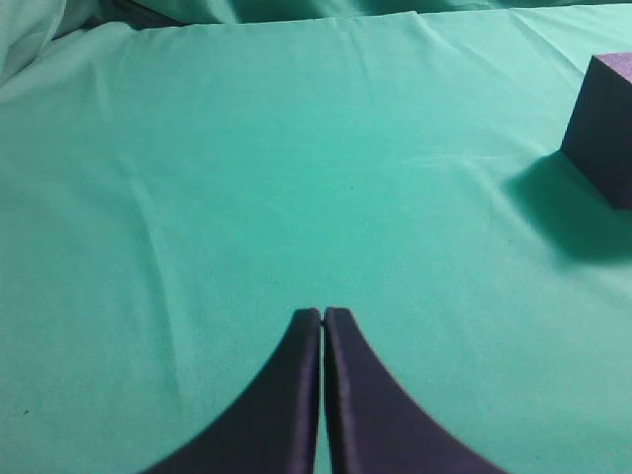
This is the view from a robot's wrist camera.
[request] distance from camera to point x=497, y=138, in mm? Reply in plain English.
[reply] The distance from the camera to point x=497, y=138 is 405mm.
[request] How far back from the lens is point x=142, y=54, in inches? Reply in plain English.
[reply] The camera is separated from point x=142, y=54 by 22.1in.
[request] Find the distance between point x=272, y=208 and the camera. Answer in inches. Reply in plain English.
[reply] From the viewpoint of this photo, point x=272, y=208 is 13.9in away.
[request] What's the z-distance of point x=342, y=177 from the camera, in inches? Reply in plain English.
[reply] Measured from the camera, point x=342, y=177 is 14.8in away.
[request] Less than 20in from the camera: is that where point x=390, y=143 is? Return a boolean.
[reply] true
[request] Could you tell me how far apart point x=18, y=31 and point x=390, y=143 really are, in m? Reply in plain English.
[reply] The distance from point x=18, y=31 to point x=390, y=143 is 0.403m.
